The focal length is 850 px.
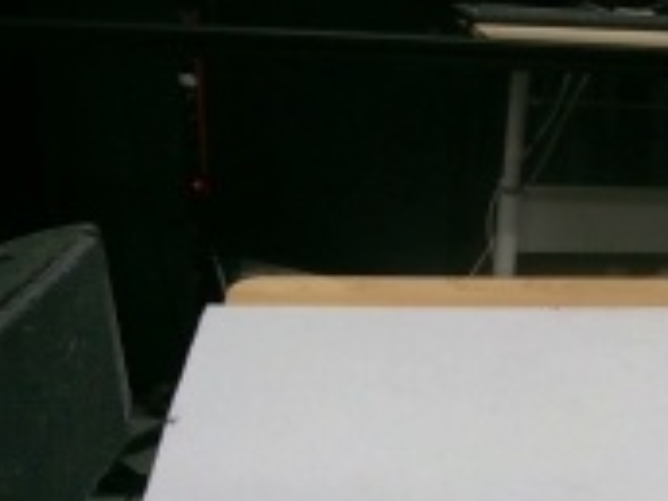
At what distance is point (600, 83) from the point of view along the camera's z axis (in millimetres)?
2175

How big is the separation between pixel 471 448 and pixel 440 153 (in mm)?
1720

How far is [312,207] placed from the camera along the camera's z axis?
2.148 m

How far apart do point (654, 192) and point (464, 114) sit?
1.591 feet

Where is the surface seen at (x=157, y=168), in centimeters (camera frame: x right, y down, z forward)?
(-30.6, -14.3, 157.2)

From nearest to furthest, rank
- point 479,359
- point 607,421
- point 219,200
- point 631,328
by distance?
1. point 607,421
2. point 479,359
3. point 631,328
4. point 219,200

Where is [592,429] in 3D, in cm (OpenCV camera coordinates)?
(11.7, 8.1, 36.7)

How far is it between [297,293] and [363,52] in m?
0.606

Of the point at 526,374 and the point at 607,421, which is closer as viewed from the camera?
the point at 607,421

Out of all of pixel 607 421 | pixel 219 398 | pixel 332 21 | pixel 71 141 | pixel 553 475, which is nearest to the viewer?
pixel 553 475

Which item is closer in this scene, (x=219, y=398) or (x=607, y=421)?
(x=607, y=421)

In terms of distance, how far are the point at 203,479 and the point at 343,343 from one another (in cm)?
13.6

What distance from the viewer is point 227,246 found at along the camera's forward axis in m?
2.233

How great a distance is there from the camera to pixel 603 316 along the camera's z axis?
19.26 inches

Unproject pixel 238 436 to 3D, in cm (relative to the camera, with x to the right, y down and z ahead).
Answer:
(-3.9, 8.0, 36.7)

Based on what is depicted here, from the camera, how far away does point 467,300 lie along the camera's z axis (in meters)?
0.571

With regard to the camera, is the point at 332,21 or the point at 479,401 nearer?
the point at 479,401

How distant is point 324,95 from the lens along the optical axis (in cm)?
205.4

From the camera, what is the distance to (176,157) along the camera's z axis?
157.4 centimetres

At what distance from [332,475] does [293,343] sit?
126 mm

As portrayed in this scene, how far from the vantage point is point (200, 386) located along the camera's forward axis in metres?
0.412

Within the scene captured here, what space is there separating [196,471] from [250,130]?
1823 millimetres

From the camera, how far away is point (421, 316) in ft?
1.611
